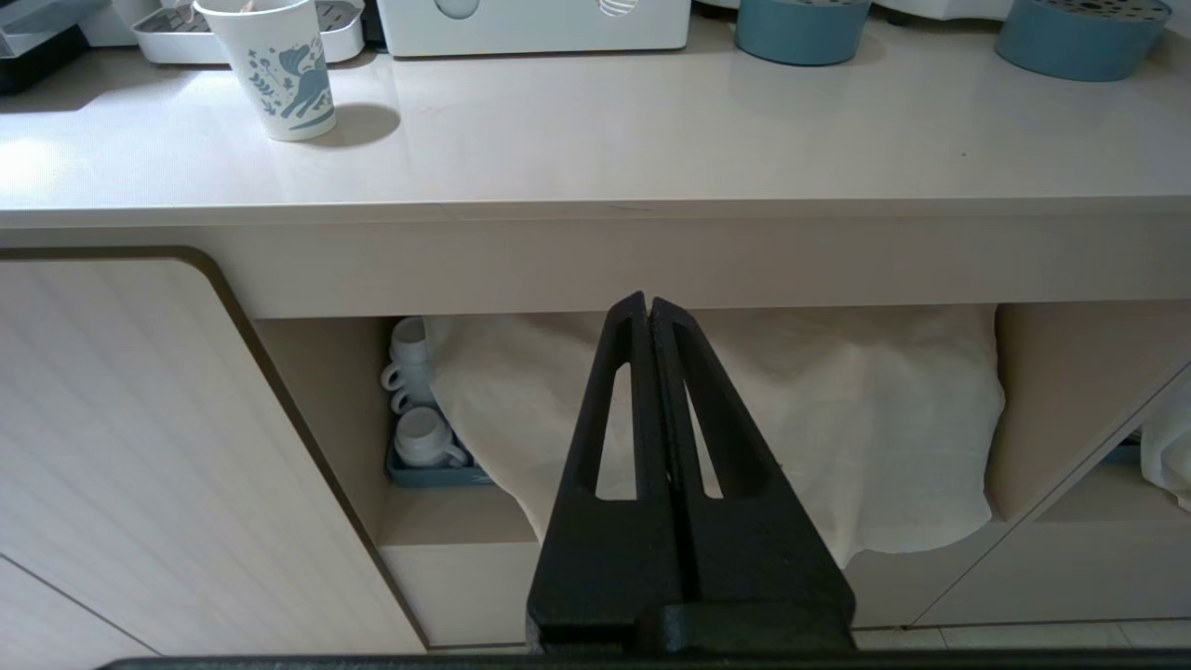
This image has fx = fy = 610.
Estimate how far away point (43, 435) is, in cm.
53.2
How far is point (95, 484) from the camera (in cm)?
59.0
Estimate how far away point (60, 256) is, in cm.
40.4
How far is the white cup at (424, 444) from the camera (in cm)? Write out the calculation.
Physical span ~ 8.3 cm
Edges: (405, 413), (440, 468)
Span in pixels = sqrt((440 - 405)**2 + (468 - 413)**2) = 65 px
Depth = focal length * physical span / span in pixels = 610 * 8.3 / 65 = 77.9 cm
